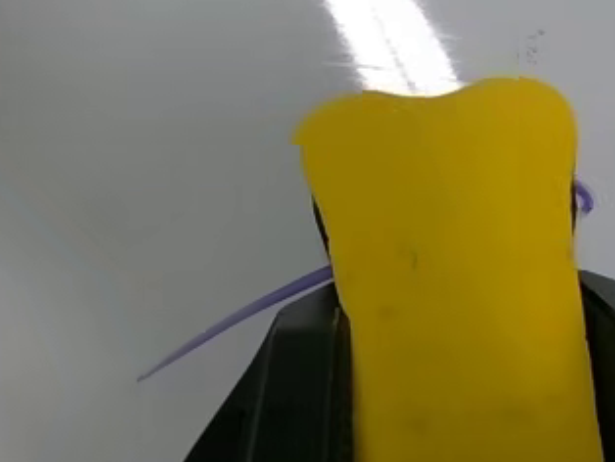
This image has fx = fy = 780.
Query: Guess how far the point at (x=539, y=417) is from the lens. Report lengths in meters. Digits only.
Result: 0.074
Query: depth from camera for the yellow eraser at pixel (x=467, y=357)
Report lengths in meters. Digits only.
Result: 0.078
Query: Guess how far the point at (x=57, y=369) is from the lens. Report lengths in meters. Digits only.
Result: 0.115
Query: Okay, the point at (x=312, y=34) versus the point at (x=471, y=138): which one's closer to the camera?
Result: point at (x=471, y=138)
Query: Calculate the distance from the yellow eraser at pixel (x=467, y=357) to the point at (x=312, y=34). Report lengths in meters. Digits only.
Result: 0.069
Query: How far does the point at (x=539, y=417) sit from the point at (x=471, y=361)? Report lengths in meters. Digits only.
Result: 0.009
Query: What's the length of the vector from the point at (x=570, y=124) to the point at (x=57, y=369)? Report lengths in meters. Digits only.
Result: 0.079
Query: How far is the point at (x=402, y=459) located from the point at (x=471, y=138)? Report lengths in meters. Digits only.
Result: 0.036
